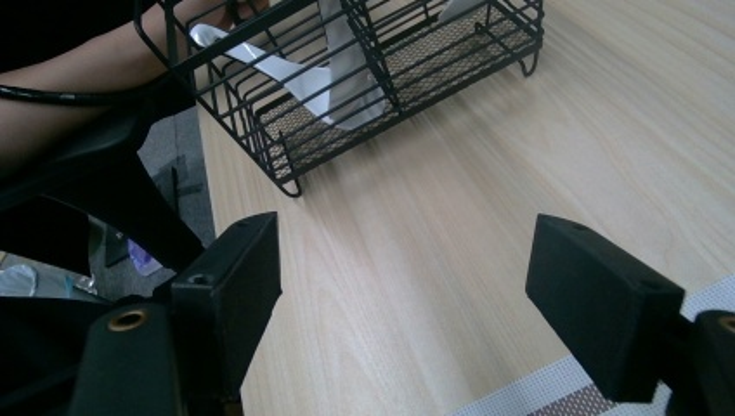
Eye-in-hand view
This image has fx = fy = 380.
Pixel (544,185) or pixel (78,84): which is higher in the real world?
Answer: pixel (78,84)
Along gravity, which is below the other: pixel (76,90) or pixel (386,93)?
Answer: pixel (386,93)
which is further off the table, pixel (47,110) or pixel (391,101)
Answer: pixel (47,110)
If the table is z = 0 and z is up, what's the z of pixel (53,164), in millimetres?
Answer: 39
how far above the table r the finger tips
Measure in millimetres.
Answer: 114
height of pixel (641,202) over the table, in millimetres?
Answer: 0
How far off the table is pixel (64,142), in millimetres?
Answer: 44
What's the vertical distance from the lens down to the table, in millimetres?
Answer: 212
